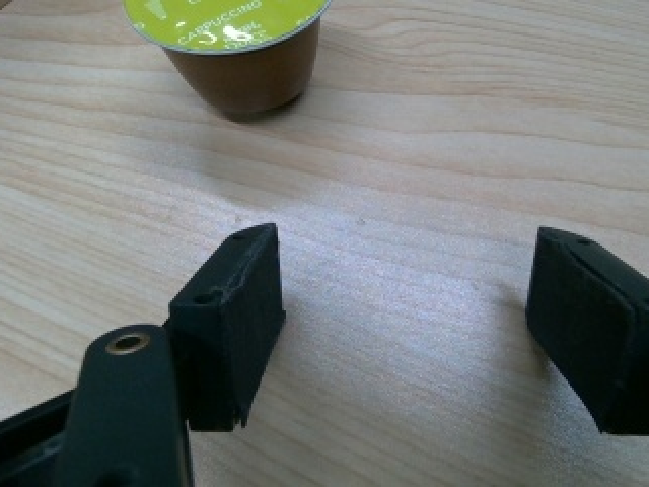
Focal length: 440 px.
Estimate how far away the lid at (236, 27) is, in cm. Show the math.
True size ≈ 4.2 cm
Edges: (134, 27), (305, 27)
Size in the image = 305 - 134 = 171 px
Distance = focal length · true size / size in the image = 440 · 4.2 / 171 = 10.8 cm
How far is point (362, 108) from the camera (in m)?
0.14
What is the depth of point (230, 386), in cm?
6.5
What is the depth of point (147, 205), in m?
0.12
